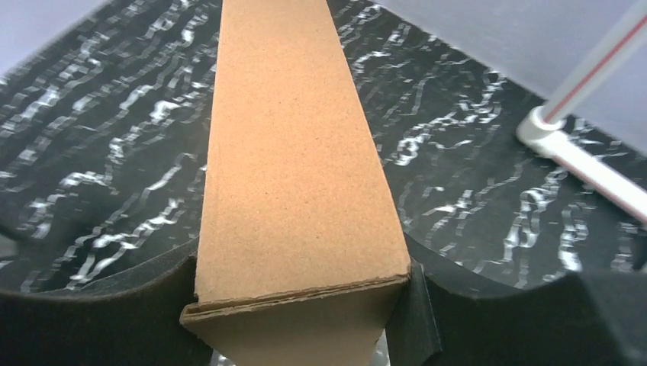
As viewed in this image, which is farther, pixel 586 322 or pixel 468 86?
pixel 468 86

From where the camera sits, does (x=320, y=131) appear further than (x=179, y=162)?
No

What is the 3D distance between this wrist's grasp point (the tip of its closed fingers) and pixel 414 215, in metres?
0.27

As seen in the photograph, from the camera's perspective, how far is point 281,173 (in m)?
0.11

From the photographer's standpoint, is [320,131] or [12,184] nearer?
[320,131]

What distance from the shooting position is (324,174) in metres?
0.11

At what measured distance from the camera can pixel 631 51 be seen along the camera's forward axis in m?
0.26

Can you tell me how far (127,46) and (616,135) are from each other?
2.316 feet

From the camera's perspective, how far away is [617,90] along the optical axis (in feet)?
1.23

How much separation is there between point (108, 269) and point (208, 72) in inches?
11.83

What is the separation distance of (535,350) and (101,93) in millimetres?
597

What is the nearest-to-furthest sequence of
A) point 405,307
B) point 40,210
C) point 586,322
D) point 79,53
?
point 586,322 → point 405,307 → point 40,210 → point 79,53

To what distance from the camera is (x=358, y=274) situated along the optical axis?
90 millimetres

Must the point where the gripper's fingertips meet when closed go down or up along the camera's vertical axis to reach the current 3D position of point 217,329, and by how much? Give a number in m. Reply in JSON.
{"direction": "down", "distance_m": 0.022}

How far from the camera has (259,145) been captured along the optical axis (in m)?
0.12

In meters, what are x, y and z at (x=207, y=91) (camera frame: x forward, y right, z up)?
(0.478, -0.170, 0.137)

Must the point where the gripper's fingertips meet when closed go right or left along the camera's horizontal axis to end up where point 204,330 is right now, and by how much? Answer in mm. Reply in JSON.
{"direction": "left", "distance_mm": 25}

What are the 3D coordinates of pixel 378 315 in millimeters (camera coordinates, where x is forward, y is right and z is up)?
(106, 18, -41)

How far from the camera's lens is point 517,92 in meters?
0.44

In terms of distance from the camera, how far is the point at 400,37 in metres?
0.49

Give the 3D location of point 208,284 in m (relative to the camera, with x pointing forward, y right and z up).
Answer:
(0.088, -0.031, -0.026)

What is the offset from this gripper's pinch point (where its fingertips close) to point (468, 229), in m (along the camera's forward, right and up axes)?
(0.232, 0.175, -0.033)

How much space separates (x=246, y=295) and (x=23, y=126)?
23.14 inches

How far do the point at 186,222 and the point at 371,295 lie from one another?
0.37 m

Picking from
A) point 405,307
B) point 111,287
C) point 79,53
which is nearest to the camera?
point 111,287

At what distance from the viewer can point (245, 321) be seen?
90mm

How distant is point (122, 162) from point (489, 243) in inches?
18.80
